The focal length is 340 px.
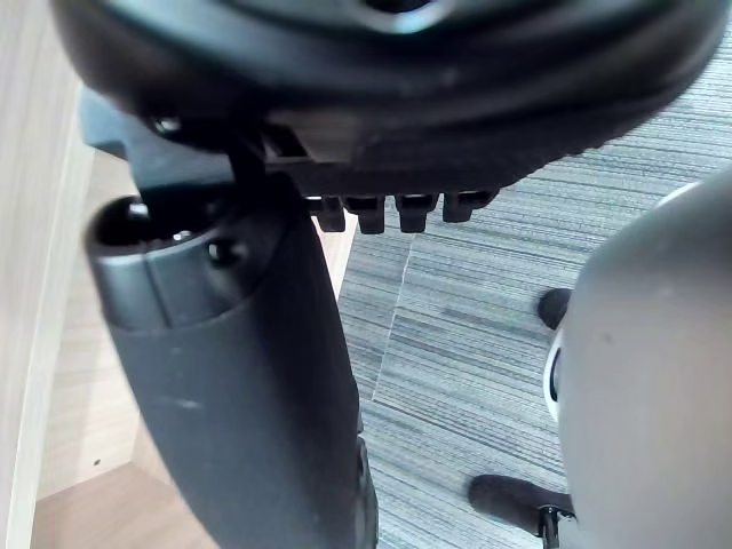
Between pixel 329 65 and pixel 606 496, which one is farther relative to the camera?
pixel 606 496

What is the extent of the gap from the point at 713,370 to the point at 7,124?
36.4cm

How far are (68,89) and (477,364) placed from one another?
0.56 metres

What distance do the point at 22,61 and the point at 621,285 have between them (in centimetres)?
35.4

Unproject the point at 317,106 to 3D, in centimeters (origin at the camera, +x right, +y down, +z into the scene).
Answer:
(-0.7, -2.3, 4.6)

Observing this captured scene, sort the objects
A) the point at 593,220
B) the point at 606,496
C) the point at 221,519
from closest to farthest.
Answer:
the point at 221,519
the point at 606,496
the point at 593,220

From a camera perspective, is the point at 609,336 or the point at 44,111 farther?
the point at 44,111

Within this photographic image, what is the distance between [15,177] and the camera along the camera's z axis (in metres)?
0.22

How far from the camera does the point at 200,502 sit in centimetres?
6.3

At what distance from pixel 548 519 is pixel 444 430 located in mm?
185

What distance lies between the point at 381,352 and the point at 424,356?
78 mm

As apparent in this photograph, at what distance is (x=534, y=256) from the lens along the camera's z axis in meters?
0.53

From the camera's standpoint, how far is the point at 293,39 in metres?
0.04

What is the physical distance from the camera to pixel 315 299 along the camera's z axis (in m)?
0.06

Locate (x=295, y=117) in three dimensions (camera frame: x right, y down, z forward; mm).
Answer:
(-11, -23, 48)

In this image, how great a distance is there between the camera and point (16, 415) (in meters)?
0.26

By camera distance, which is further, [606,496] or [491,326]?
[491,326]

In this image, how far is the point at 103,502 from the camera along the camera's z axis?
56.2 centimetres

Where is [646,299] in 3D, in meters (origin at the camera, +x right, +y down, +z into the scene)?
(0.056, 0.004, 0.071)

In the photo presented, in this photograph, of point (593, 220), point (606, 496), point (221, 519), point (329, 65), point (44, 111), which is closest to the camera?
point (329, 65)

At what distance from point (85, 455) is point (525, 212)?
2.750 ft

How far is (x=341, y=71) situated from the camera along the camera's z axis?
42 mm

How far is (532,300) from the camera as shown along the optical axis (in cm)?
53.2
